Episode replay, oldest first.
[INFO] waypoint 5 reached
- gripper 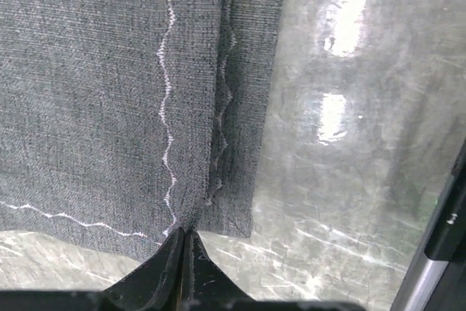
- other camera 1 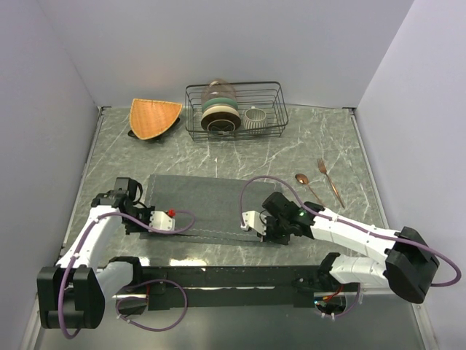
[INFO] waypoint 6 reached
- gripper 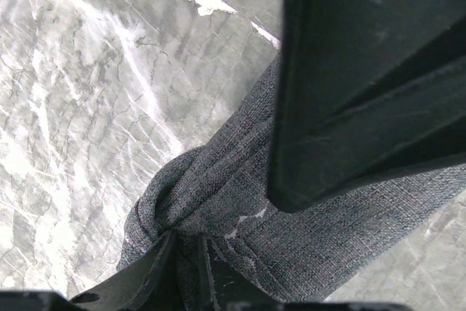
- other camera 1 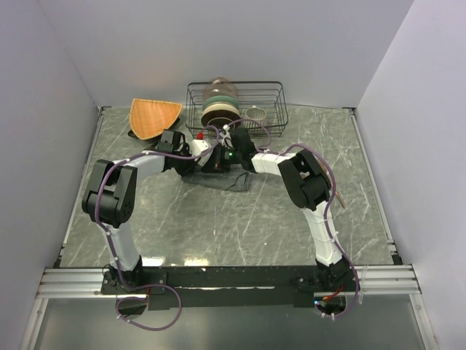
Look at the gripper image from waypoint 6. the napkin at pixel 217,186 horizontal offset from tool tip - Right 0.5 inches.
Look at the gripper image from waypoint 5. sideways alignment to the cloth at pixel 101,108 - Left 1.6 inches.
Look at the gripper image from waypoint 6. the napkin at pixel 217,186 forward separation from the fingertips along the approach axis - 0.4 inches.
